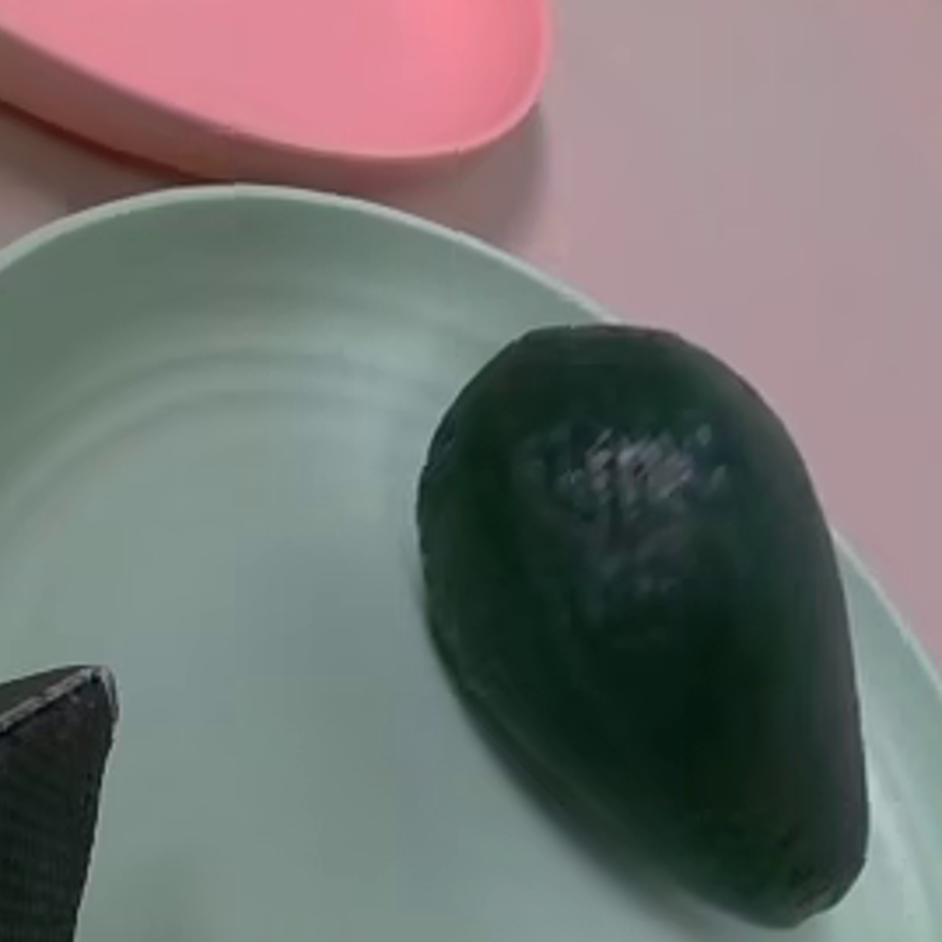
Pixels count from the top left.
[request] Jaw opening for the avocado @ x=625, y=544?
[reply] The span of the avocado @ x=625, y=544 from edge to edge is 5.4 cm.
